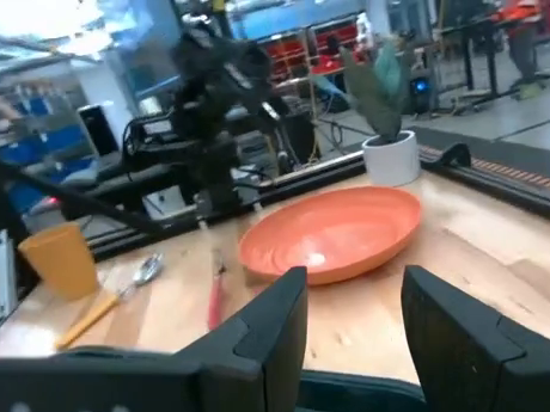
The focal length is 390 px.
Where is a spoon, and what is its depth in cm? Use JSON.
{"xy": [151, 268], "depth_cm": 60.2}
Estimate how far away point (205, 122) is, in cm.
66.7
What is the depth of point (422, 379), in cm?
8.9
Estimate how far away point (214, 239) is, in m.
0.667
